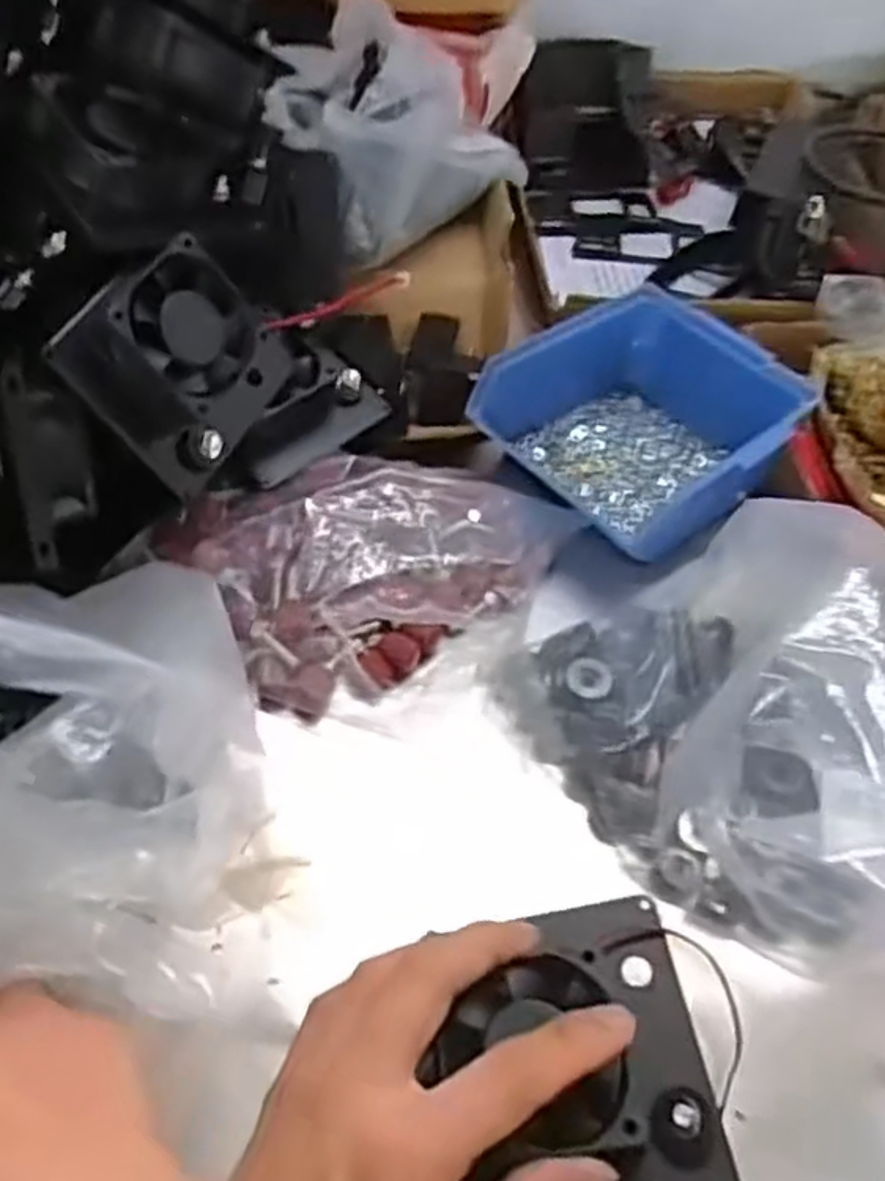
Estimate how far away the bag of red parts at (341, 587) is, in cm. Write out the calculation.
Endpoints: (265, 708), (559, 509)
Physical size ≈ 17.4 cm
Size in the image = sqrt((559 - 265)^2 + (708 - 509)^2) = 355 px
Focal length ≈ 940 px
Distance from the camera = focal length * physical size / size in the image = 940 * 17.4 / 355 = 46.1 cm
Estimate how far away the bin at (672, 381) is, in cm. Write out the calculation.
Endpoints: (531, 336), (737, 507)
Physical size ≈ 14.1 cm
Size in the image = sqrt((737 - 531)^2 + (507 - 336)^2) = 268 px
Distance from the camera = focal length * physical size / size in the image = 940 * 14.1 / 268 = 49.5 cm
